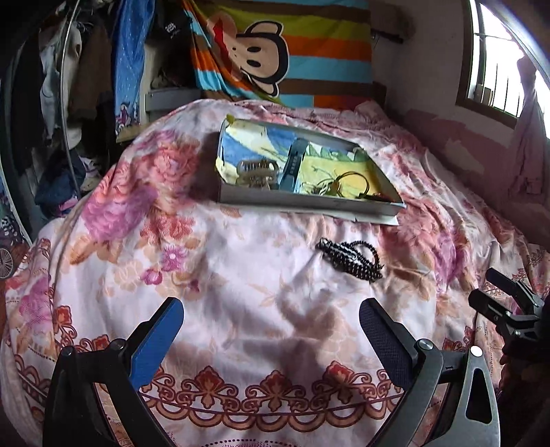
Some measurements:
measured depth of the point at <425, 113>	105.1 cm
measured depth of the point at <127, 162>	33.6 cm
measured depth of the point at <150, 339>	7.0 cm
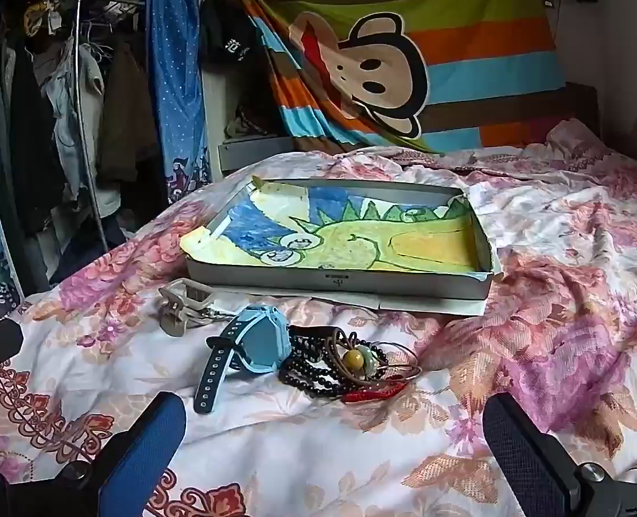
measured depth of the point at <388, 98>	156.2 cm
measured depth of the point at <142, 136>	108.7 cm
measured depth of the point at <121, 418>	17.9 cm
